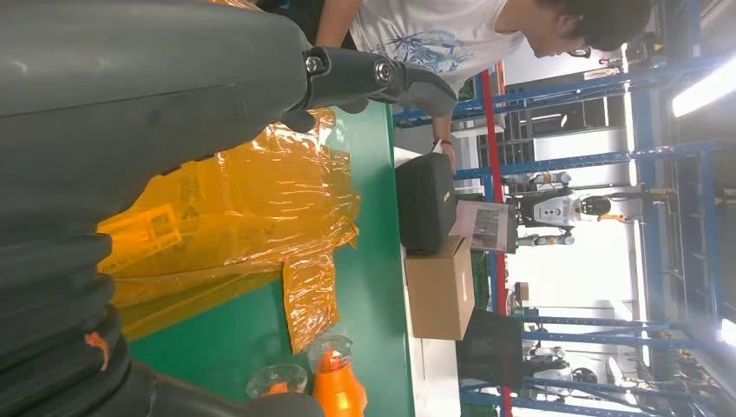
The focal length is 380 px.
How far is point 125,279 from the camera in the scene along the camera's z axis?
0.28m

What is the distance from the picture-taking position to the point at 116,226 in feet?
0.90
